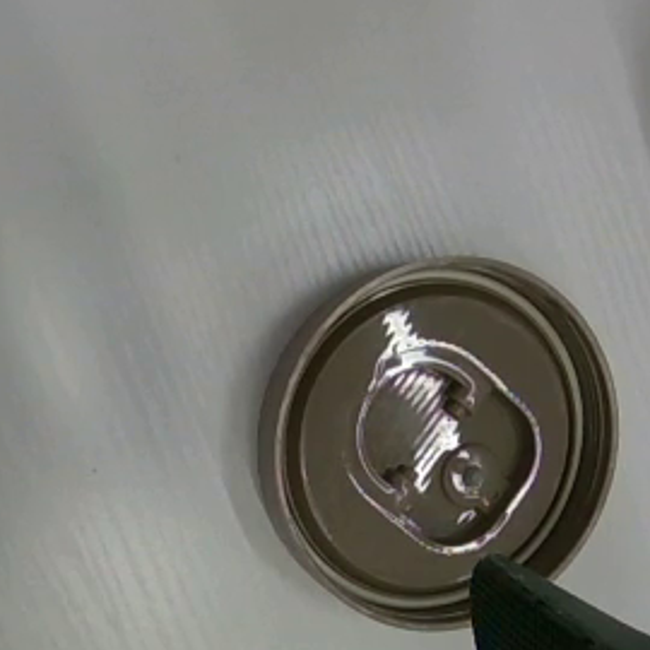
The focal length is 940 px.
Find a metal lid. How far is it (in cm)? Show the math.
Location: (439, 434)
Opposite edges: (277, 526), (598, 352)
Size in the image = √((598 - 277)² + (526 - 352)²) = 365 px
Actual size ≈ 11.7 cm
Depth = focal length × actual size / size in the image = 940 × 11.7 / 365 = 30.1 cm
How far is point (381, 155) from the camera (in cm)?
28.5
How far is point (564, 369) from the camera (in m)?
0.300
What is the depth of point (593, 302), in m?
0.309
